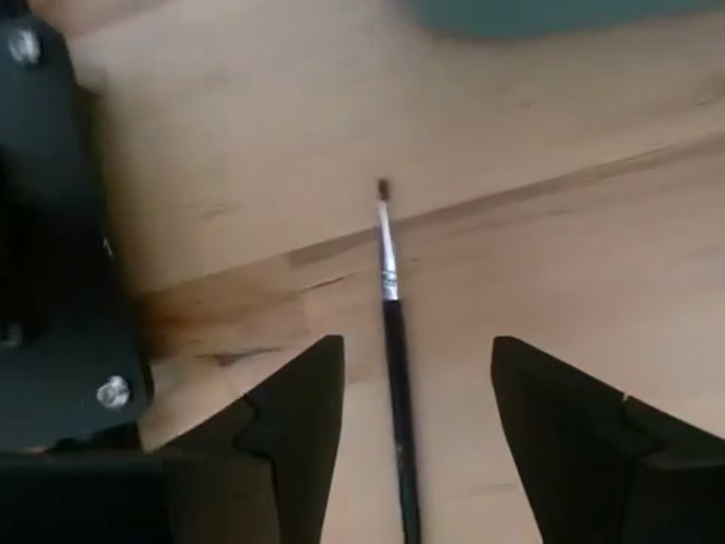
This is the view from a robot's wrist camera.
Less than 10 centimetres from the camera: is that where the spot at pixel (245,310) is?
No

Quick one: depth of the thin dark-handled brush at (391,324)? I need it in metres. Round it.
Looks like 0.15 metres.

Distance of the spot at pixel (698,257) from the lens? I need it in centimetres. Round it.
That's 14 centimetres.

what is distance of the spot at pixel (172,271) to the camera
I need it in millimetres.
Close to 169 millimetres.

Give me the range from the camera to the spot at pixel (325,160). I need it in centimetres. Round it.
Roughly 16 centimetres from the viewpoint.

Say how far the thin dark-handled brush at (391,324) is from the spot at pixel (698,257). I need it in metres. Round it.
Around 0.09 metres, point to point.

